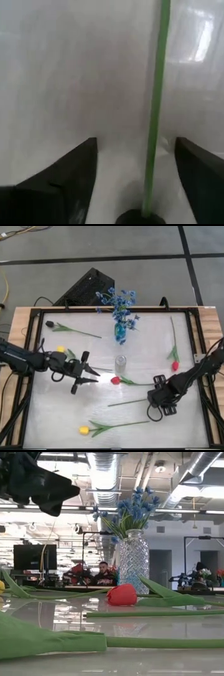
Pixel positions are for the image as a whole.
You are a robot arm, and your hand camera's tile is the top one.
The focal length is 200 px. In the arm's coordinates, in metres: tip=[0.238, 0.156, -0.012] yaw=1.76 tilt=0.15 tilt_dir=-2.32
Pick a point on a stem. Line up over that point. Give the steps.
Stem: pixel (156, 93)
Going straight down, the gripper lands at: (137, 146)
Gap right in the picture ≈ 0.008 m
Gap up in the picture ≈ 0.030 m
Picture right, in the arm's axes = (cos(yaw), sin(yaw)) = (cos(1.76), sin(1.76)) = (-0.188, 0.982)
Picture up, in the arm's axes = (-sin(yaw), cos(yaw)) = (-0.982, -0.188)
Move = gap right × picture right + gap up × picture up = 0.008 × (-0.188, 0.982) + 0.030 × (-0.982, -0.188) = (-0.031, 0.002) m
Target = tip + move = (0.238, 0.156) + (-0.031, 0.002) = (0.207, 0.158) m
Length of the move = √((-0.031)² + 0.002²) = 0.031 m
Lined up before the move (within 0.02 m)? 0.031 ≥ 0.02, so no
